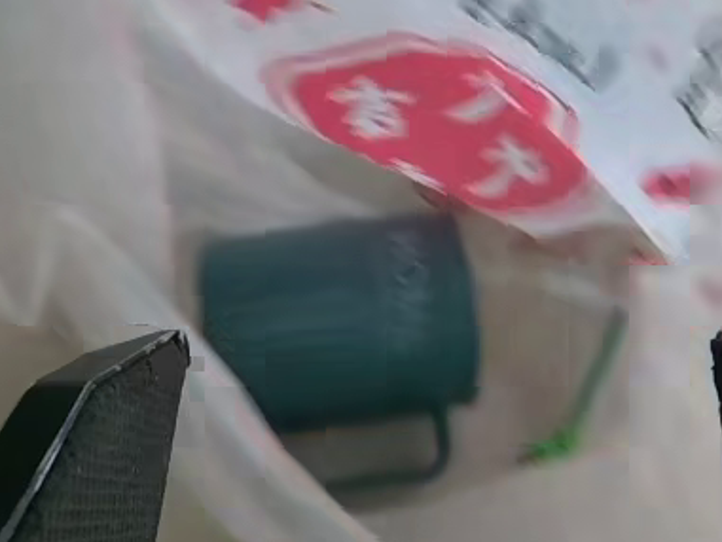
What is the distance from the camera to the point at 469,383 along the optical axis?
225 millimetres

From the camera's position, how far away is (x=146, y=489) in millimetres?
87

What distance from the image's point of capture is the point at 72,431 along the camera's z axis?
7.0cm

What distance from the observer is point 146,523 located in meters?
0.087

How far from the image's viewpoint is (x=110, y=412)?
0.256 feet

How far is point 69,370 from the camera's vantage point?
0.268 feet

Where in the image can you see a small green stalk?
[580, 406]

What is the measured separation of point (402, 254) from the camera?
224 mm

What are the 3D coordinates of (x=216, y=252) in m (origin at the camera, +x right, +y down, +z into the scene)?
(-0.044, -0.005, 0.232)

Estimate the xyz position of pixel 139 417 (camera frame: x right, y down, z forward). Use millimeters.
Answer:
(-26, 17, 86)

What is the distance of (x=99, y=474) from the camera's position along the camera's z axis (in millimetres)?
74
